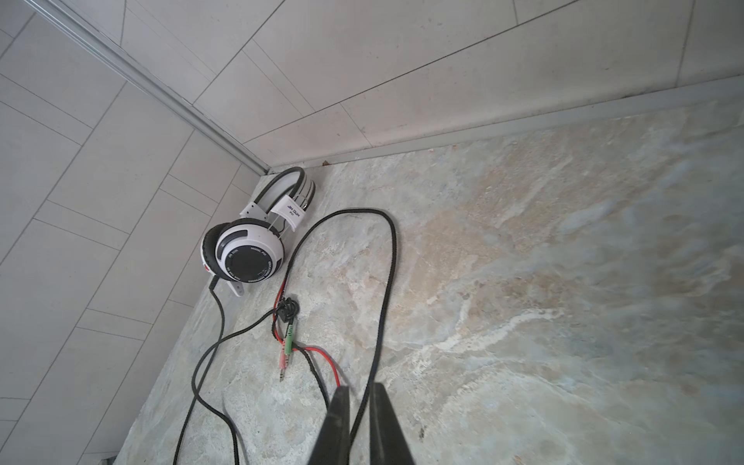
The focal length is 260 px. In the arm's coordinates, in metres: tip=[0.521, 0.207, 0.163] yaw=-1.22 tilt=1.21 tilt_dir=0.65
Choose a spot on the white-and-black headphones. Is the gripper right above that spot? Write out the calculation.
White-and-black headphones: pixel (248, 248)
Going straight down, the gripper lands at: (476, 426)
Gap right in the image: about -0.245 m
Gap up in the image: about 0.213 m
Image right, in the arm's axes = (cos(yaw), sin(yaw)) = (cos(-1.22), sin(-1.22)) = (0.344, -0.939)
Image up, in the arm's axes = (-sin(yaw), cos(yaw)) = (0.939, 0.344)
Move = gap right * image right + gap up * image up = -0.245 * (0.344, -0.939) + 0.213 * (0.939, 0.344) = (0.116, 0.303) m
Goal = tip + move = (0.521, 0.207) + (0.116, 0.303) = (0.637, 0.510) m
Distance to move = sqrt(0.116^2 + 0.303^2) = 0.324 m
Lined up (within 0.02 m)? 0.324 >= 0.02, so no
